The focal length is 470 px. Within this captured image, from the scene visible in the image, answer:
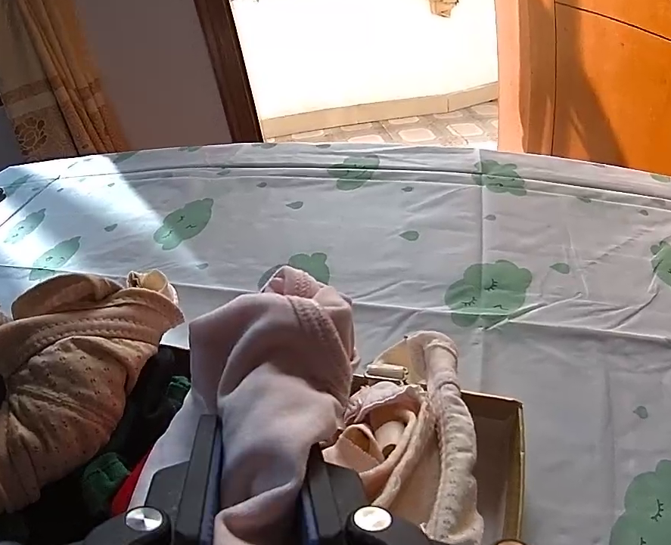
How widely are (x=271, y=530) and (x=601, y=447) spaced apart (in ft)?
0.576

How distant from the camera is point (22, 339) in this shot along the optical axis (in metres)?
0.139

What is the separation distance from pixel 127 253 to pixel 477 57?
2760 mm

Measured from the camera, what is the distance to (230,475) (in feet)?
0.302

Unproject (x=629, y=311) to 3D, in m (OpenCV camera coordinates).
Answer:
(0.185, 0.020, 0.245)

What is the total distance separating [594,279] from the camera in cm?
27.0

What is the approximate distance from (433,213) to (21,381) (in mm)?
290

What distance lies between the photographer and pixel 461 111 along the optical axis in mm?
2720

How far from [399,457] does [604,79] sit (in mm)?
988

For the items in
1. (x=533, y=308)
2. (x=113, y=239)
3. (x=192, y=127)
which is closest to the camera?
(x=533, y=308)

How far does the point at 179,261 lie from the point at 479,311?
8.27 inches

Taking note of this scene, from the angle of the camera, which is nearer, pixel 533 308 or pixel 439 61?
pixel 533 308

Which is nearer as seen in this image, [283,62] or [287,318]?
[287,318]

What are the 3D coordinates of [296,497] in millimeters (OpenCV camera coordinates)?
(-6, 45, 85)

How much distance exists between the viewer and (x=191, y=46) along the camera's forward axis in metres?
0.928

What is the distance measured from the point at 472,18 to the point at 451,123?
0.674 m

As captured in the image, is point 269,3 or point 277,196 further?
point 269,3

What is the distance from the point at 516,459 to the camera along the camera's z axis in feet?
0.527

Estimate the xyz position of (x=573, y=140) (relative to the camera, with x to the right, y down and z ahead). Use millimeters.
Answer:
(583, -319, 981)

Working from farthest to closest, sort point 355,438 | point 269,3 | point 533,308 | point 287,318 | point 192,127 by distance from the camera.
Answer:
1. point 269,3
2. point 192,127
3. point 533,308
4. point 355,438
5. point 287,318

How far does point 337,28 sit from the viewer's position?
2299 mm

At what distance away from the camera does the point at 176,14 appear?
0.873m

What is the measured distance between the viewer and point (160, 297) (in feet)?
0.600
